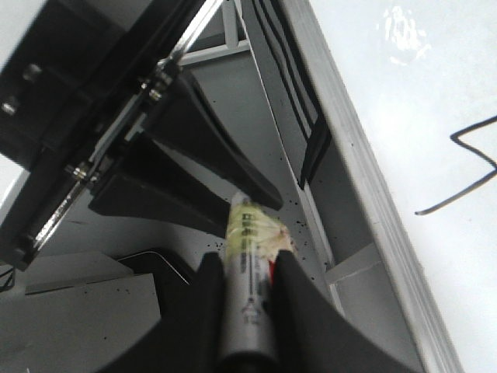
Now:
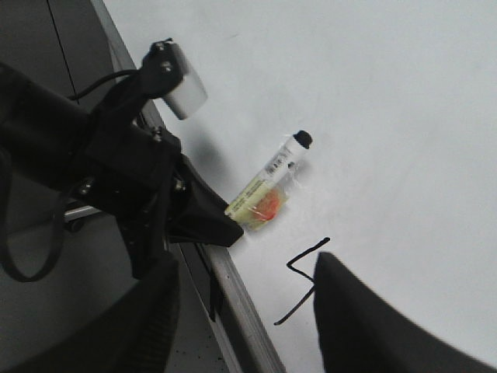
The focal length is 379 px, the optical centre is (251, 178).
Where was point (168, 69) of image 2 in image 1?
moved
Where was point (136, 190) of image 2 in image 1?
moved
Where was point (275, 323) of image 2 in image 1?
[417, 212]
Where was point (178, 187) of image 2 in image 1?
moved
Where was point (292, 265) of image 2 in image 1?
[460, 138]
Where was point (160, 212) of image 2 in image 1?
moved
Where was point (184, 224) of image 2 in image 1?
moved
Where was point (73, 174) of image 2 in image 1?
moved
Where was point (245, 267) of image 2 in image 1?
[380, 135]
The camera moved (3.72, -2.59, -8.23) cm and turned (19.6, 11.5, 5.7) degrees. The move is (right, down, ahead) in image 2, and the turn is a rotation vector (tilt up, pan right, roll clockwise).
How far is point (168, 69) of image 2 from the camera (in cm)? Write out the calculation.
In image 1: it moved, so can't triangulate
Depth ≈ 22.6 cm
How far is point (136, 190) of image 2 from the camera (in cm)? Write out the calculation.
In image 1: it moved, so can't triangulate
Depth ≈ 25.1 cm
